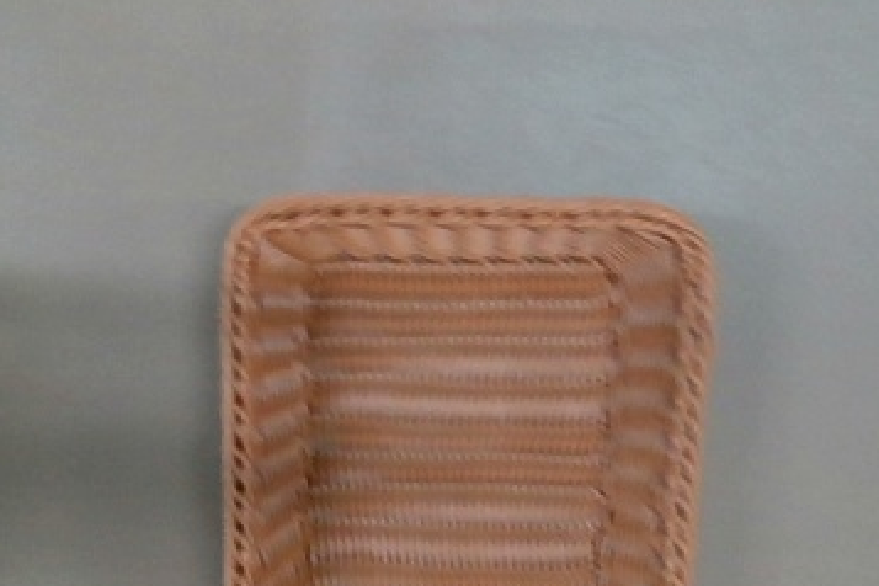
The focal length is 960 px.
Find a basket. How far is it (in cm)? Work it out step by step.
Position in the image: (464, 377)
Opposite edges: (227, 507), (692, 514)
Size in pixels = √((692 - 227)² + (514 - 507)²) = 465 px
Actual size ≈ 24.1 cm
Depth = focal length · actual size / size in pixels = 960 · 24.1 / 465 = 49.8 cm
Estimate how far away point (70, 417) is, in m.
0.54
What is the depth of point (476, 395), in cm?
54.1
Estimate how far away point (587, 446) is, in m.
0.55
